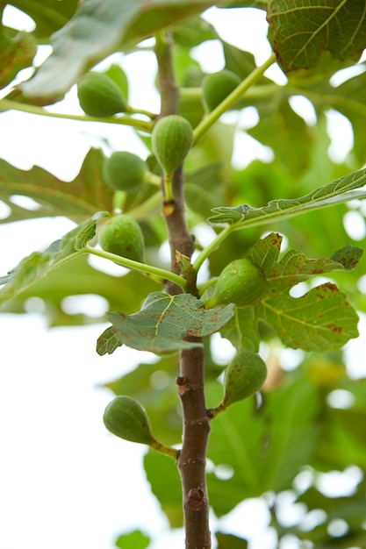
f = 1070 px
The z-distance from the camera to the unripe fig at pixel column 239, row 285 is sixty-three centimetres.
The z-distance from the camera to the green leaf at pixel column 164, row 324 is fifty-nine centimetres.
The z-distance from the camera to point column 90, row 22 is fifty centimetres.
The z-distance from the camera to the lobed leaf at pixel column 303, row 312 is sixty-nine centimetres.
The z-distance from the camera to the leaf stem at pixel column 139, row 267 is sixty-four centimetres.
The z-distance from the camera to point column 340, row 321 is sixty-nine centimetres.
